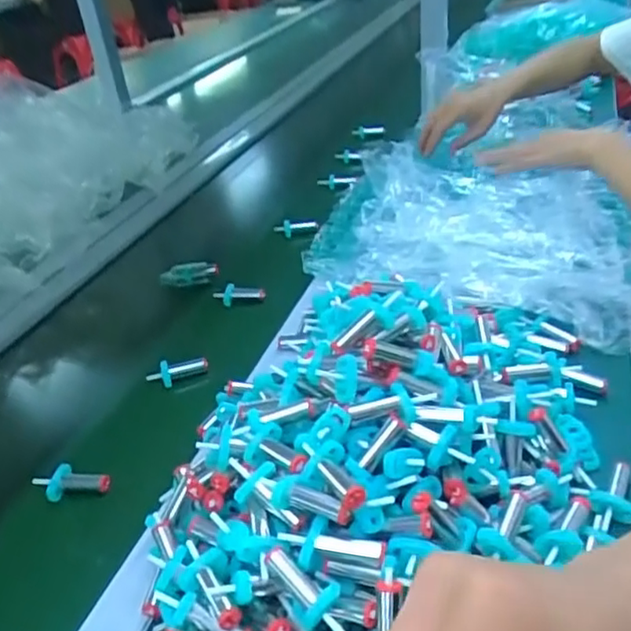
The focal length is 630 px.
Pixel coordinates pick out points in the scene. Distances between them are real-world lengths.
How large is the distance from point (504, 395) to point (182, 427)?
1.071 ft

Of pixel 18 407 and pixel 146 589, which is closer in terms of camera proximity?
pixel 146 589

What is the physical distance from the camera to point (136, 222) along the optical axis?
3.490ft

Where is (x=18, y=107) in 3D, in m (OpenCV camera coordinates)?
(-0.408, -0.286, 0.864)

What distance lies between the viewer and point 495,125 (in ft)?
2.959

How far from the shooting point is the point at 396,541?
37.0cm

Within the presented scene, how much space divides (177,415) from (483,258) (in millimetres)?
339

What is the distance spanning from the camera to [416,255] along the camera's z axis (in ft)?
2.141

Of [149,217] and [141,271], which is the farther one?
[149,217]

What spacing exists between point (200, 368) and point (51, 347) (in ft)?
1.170

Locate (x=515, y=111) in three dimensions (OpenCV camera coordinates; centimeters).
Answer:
(29.9, -30.6, 94.0)

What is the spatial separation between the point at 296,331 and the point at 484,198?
9.00 inches

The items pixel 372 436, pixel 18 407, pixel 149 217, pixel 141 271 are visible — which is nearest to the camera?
pixel 372 436

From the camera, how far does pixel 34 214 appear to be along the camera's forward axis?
0.907m

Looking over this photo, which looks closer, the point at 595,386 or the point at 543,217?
the point at 595,386

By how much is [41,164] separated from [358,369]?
0.680m

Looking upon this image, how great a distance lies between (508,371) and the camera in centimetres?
51.7

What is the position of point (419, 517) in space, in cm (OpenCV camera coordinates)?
(6.2, 12.1, 37.6)

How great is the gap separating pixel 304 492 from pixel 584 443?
238 millimetres

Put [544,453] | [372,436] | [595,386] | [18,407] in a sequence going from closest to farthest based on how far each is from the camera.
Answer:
[372,436] < [544,453] < [595,386] < [18,407]

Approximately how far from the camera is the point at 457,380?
0.448 meters

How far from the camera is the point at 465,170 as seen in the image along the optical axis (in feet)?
2.816

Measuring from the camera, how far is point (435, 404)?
422 millimetres
